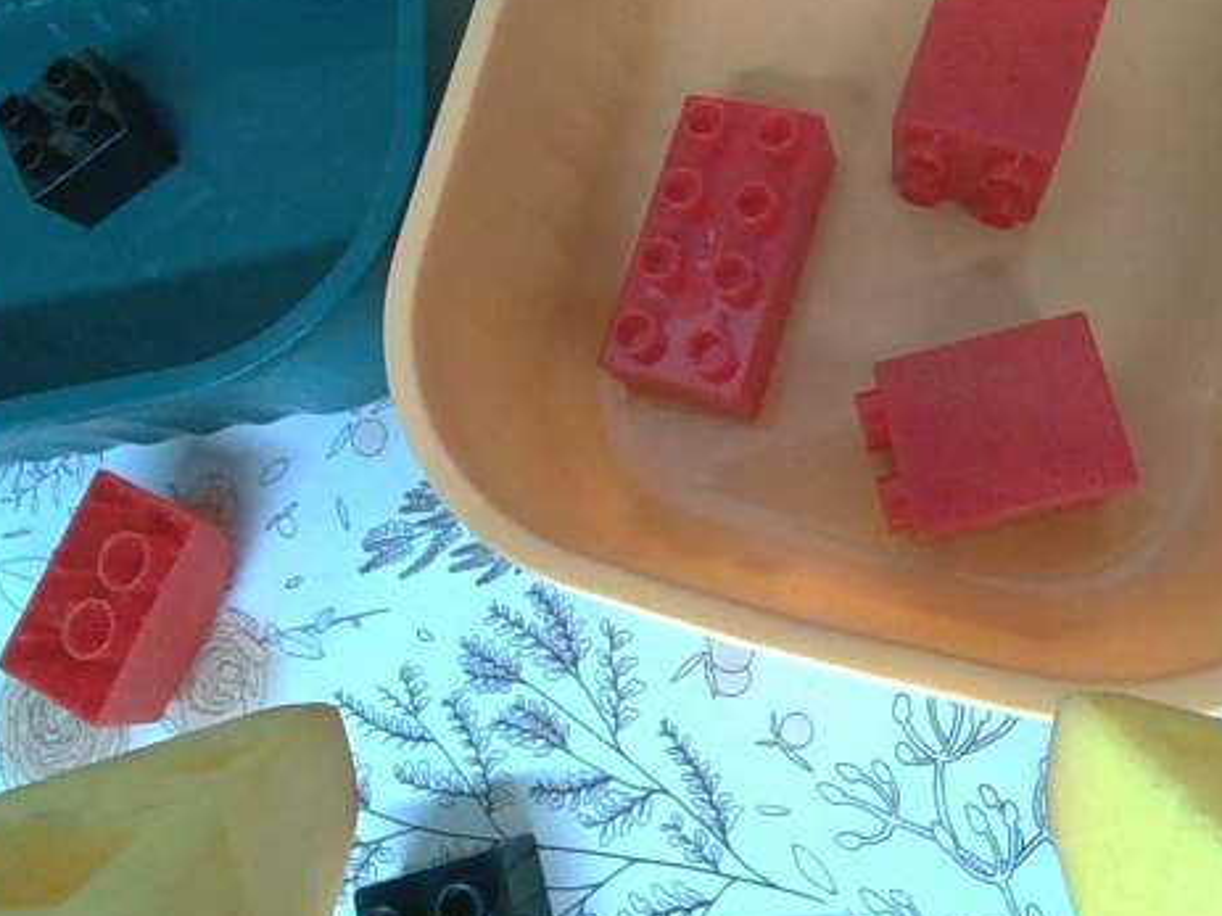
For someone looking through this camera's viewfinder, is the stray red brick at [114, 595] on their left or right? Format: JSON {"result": "left"}
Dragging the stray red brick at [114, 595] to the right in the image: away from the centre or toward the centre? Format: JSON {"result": "toward the centre"}
